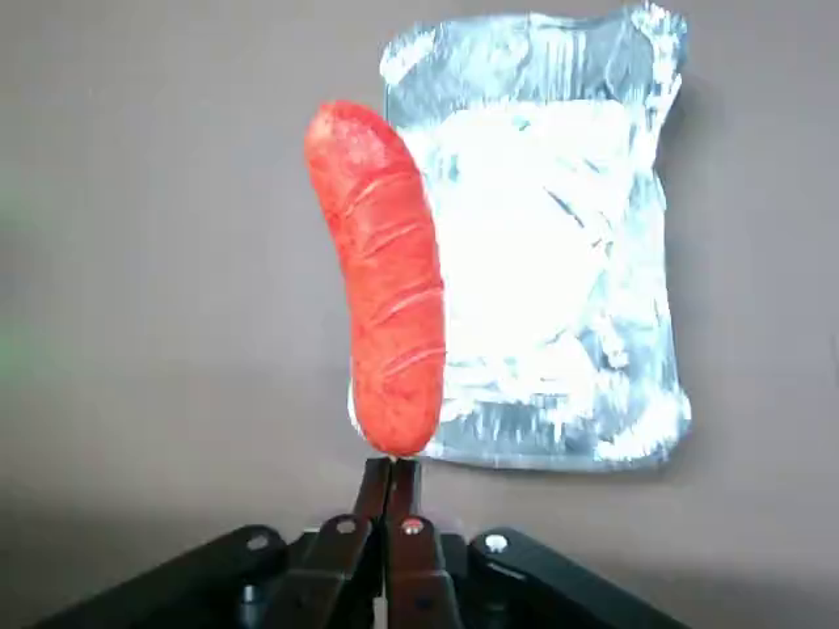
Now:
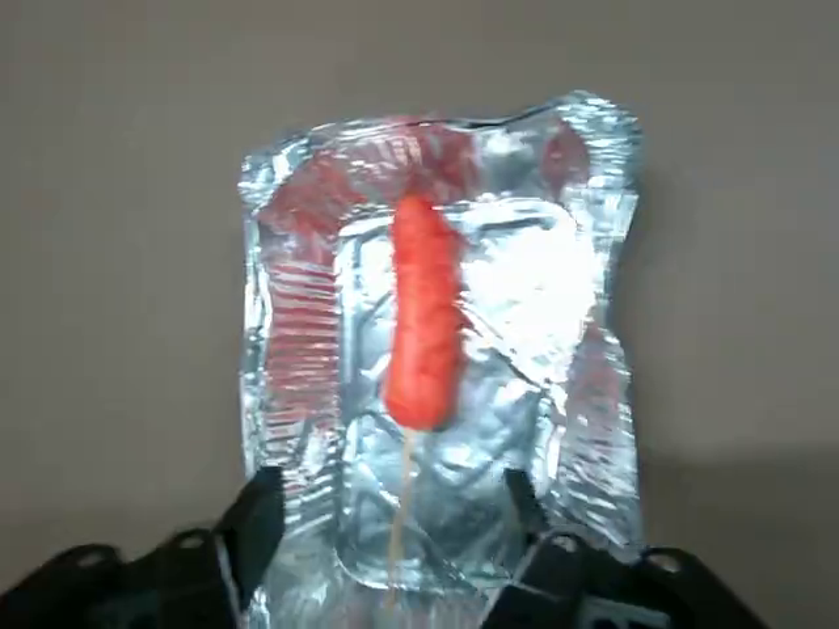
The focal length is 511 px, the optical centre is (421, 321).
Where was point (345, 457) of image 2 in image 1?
hidden
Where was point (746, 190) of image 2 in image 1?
[779, 99]
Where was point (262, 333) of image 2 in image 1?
hidden
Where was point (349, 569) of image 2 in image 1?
hidden
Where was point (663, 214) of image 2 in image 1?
[707, 117]
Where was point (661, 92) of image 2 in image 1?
[714, 22]
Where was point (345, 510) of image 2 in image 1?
hidden
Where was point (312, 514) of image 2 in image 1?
hidden
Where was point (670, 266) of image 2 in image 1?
[709, 157]
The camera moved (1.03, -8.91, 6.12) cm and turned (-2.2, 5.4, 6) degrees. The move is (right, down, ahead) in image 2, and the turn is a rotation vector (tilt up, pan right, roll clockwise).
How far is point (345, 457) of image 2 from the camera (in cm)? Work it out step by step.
Same point in image 1: hidden, so can't triangulate
Estimated depth: about 22.5 cm
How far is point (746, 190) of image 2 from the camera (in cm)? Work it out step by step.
Same point in image 1: (779, 99)
Lens distortion: small
Without the rotation = (779, 99) rotated by (2.2, -5.4, -6) degrees = (693, 56)
Disparity in y = 56 - 190 = -134 px
Pixels from centre = 56 - 321 = -265 px
Depth = (focal length * move down - pixels from centre * move ahead) / disparity = (511 * (-8.91) - (-265) * 6.12) / (-134) = (-4553.01 - (-1621.8)) / (-134) = -2931.21 / (-134) = 21.9 cm
